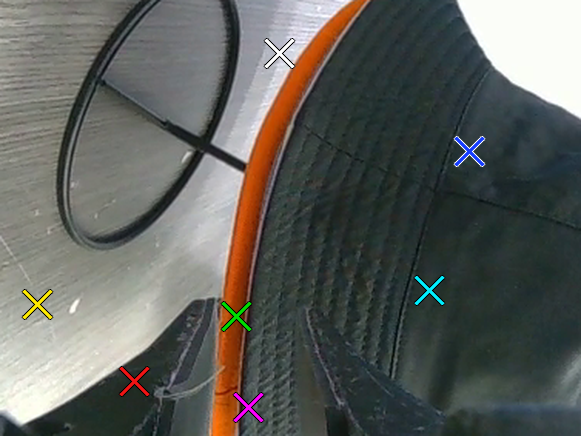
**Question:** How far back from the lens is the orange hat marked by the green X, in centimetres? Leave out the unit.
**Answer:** 20.3

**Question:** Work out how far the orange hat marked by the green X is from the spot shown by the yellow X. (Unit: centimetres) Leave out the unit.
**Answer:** 12.3

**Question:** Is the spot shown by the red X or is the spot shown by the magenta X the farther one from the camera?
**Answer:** spot shown by the magenta X

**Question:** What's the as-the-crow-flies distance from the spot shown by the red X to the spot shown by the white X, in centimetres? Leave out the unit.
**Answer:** 35.4

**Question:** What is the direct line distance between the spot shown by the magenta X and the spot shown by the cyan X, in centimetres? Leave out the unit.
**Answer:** 7.5

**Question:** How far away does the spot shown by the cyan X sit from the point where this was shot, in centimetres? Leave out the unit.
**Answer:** 21.3

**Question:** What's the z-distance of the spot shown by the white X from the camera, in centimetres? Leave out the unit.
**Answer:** 41.6

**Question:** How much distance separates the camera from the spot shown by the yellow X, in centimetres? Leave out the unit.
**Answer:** 27.5

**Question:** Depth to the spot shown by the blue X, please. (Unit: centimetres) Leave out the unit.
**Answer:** 22.1

